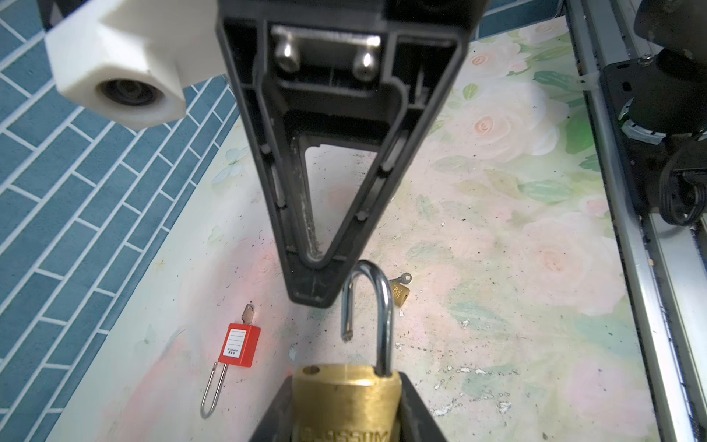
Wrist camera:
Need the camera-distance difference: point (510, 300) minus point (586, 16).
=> around -13.4 cm
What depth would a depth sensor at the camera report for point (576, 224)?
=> around 24.5 cm
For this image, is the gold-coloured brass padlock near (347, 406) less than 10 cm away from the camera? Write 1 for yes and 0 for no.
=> 1
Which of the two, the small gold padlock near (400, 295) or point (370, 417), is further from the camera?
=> the small gold padlock near (400, 295)
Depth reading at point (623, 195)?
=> around 24.1 cm
